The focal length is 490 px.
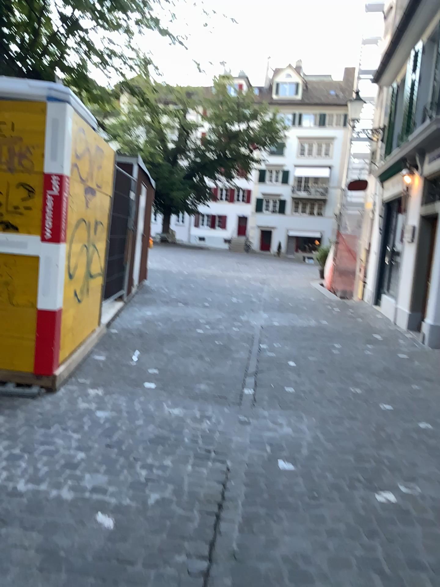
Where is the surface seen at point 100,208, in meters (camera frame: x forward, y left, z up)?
(4.73, 1.15, 0.76)

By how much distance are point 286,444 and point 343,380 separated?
1.52m

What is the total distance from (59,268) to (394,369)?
3.31m

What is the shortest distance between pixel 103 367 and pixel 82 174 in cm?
182

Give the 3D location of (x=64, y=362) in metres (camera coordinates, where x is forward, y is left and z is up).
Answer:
(4.14, 1.32, -0.64)

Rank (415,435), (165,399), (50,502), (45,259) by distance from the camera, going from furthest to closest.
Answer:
(165,399)
(45,259)
(415,435)
(50,502)

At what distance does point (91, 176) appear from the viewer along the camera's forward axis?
455 cm

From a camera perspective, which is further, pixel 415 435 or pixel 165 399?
pixel 165 399

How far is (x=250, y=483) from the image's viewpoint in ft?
8.45

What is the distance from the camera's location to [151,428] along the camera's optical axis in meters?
3.28

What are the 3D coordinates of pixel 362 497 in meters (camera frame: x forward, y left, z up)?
(2.52, -0.74, -1.09)

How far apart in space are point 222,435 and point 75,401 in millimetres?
1212

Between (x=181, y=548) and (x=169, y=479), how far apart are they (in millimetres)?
561

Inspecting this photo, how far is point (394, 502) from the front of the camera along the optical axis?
2482 mm

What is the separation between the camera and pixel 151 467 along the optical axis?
8.87 ft

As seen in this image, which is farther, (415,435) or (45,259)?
(45,259)

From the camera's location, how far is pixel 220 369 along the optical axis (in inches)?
194

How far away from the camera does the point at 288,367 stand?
4.83 meters

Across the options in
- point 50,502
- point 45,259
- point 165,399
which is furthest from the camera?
point 165,399

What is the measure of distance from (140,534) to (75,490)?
463 millimetres

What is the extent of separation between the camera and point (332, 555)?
2092mm

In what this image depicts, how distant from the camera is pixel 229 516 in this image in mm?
2283
